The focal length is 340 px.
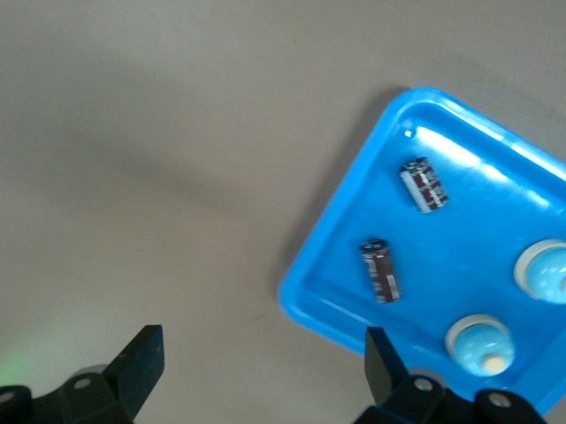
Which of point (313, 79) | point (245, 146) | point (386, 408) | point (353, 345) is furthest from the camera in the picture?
point (353, 345)

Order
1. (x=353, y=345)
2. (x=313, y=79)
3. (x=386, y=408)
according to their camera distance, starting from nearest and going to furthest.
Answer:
(x=386, y=408)
(x=313, y=79)
(x=353, y=345)

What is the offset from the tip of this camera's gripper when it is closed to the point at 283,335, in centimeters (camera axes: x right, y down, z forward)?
(0.7, 7.9, 24.1)

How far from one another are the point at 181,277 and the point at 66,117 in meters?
0.205

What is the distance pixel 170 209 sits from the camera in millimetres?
368

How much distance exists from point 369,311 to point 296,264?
0.114 meters

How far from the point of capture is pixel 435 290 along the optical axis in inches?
14.78

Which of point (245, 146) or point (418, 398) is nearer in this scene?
point (418, 398)

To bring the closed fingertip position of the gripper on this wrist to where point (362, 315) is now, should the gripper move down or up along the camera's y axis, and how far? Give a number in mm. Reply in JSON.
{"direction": "down", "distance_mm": 52}

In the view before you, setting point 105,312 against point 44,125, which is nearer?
point 44,125

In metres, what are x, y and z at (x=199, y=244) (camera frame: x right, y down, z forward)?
(-0.095, 0.031, 0.378)

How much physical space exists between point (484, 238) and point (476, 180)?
0.064 metres

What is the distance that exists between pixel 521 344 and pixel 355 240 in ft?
0.755

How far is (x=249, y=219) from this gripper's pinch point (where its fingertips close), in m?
0.212

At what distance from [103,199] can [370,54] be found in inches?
12.20

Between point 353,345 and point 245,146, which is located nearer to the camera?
point 245,146

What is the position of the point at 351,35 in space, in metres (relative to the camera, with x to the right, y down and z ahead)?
(0.060, -0.164, 0.310)

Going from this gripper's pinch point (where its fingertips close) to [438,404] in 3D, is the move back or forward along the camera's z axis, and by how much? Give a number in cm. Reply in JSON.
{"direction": "back", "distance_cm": 6.8}

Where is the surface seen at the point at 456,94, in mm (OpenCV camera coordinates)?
(161, -114, 320)

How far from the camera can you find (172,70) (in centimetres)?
32.8

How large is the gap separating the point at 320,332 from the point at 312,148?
0.195 meters

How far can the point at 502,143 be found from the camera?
0.979ft

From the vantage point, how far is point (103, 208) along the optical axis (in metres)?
0.372

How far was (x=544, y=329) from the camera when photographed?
381 mm

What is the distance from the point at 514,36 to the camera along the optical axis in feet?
0.996

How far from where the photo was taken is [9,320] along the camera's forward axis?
0.421 meters

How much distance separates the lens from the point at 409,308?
38.4 cm
